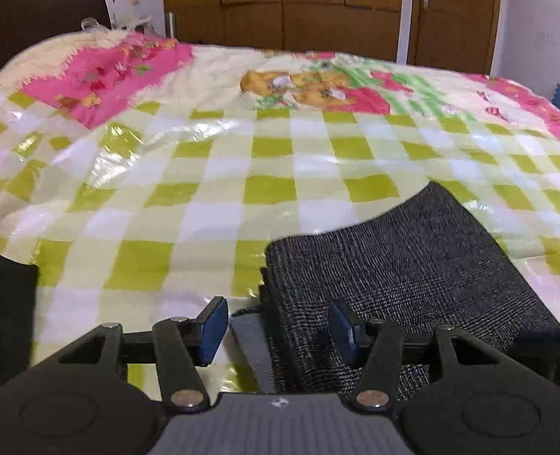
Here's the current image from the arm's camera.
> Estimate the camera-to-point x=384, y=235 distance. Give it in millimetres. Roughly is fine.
237
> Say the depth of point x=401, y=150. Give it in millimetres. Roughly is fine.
434
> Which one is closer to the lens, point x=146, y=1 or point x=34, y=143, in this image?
point x=34, y=143
